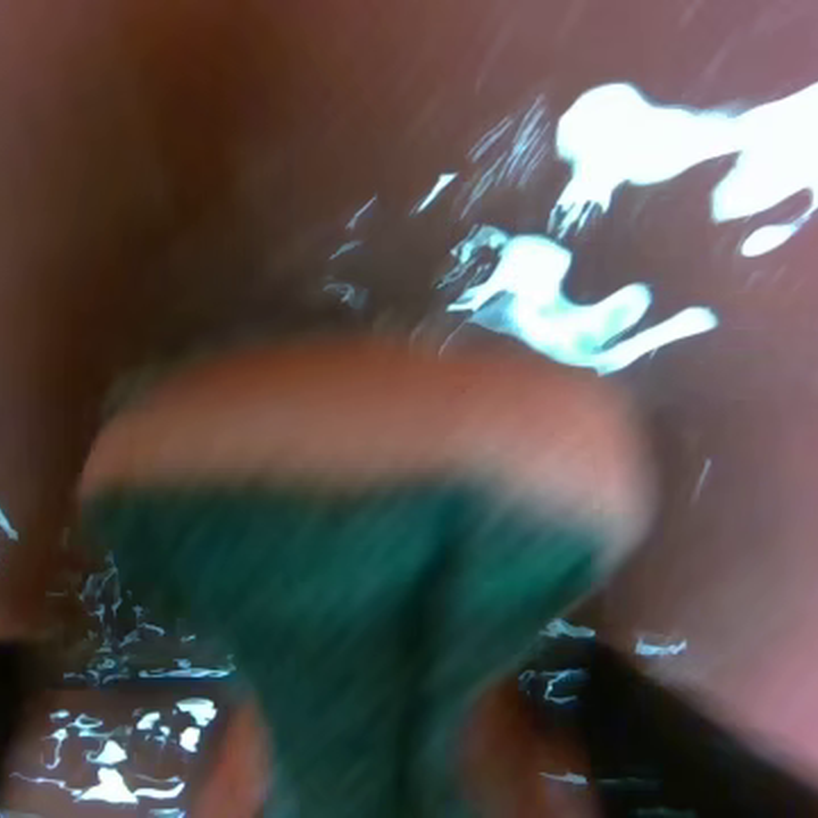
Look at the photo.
Right now, the green-faced orange sponge is 3.4 centimeters from the gripper tips.
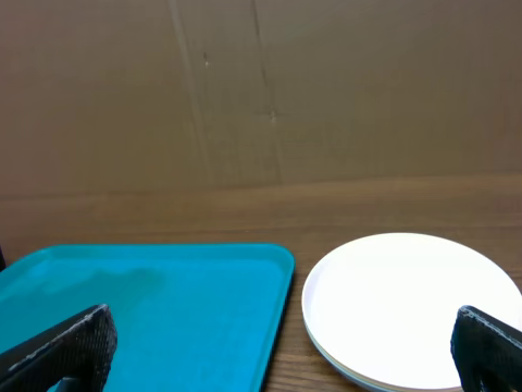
Right now, the white plate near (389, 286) is 28.6 centimeters from the gripper tips.
